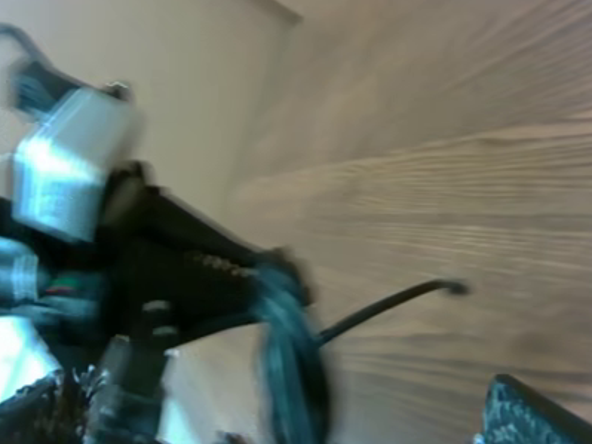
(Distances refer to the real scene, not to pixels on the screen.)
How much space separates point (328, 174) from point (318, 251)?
11.2cm

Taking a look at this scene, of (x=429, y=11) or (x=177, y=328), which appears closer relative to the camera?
(x=177, y=328)

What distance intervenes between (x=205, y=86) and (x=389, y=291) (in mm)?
720

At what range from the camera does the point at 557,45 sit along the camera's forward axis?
0.364 m

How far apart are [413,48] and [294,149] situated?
0.275 meters

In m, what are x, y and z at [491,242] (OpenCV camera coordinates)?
(0.142, 0.015, 0.350)

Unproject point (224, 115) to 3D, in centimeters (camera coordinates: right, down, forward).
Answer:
(-15.2, -22.7, 102.3)

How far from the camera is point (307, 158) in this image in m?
0.713

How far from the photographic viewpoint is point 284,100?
3.034 feet

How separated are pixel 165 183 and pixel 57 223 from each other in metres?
0.821

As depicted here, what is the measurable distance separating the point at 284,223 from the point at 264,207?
10.6 cm

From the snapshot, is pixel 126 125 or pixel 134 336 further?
pixel 134 336

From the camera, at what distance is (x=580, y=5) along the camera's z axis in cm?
35.7

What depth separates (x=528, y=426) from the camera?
3.16 inches

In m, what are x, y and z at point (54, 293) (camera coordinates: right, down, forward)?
(-0.098, 0.029, 0.194)

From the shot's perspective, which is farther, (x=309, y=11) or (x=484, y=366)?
(x=309, y=11)

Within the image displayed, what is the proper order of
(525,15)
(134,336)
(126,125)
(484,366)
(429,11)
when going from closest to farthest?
(126,125)
(134,336)
(484,366)
(525,15)
(429,11)

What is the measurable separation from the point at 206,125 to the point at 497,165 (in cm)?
73.9

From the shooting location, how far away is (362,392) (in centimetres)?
41.4

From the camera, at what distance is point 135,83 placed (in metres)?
0.945

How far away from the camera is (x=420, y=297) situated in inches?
15.48

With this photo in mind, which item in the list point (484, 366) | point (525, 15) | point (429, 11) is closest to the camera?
point (484, 366)

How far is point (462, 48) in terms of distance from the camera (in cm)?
47.1
